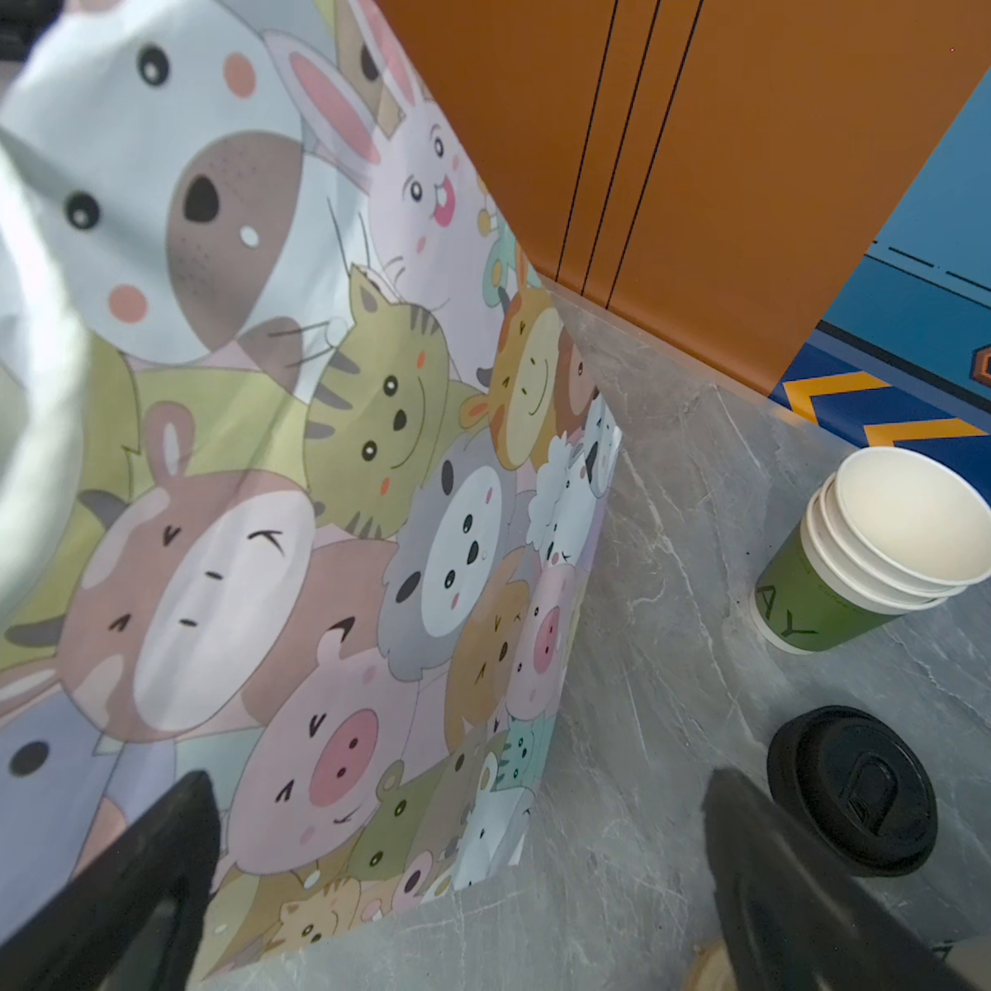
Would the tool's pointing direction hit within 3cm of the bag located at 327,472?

No

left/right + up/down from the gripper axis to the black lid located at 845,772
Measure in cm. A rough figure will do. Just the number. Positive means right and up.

(23, -21)

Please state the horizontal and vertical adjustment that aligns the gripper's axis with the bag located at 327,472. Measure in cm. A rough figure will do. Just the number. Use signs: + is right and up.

(-3, 3)

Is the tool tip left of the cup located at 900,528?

Yes

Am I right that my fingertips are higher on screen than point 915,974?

Yes

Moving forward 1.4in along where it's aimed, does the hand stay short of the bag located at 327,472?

Yes

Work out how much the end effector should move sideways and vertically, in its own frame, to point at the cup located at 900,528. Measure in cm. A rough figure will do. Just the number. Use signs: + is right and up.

(27, -9)

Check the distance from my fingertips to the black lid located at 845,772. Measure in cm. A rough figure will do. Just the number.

36

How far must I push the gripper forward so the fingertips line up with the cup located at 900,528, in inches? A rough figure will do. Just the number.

9

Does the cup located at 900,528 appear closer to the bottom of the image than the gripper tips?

No

